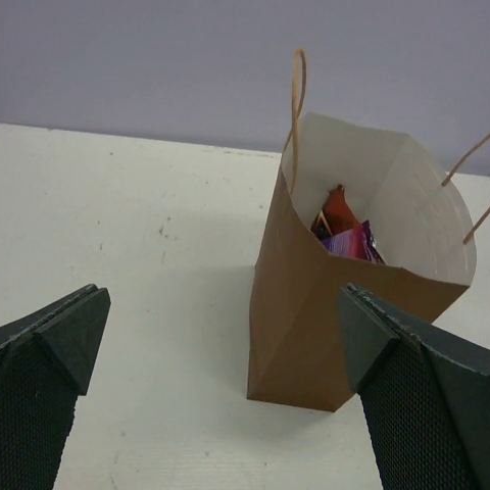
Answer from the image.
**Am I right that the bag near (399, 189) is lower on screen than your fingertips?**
No.

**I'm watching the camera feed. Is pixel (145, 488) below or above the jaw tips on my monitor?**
In the picture, pixel (145, 488) is below the jaw tips.

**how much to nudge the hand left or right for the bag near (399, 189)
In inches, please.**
7.4 inches to the right or so.

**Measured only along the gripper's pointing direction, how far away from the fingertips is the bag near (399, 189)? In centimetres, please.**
25.9 centimetres.

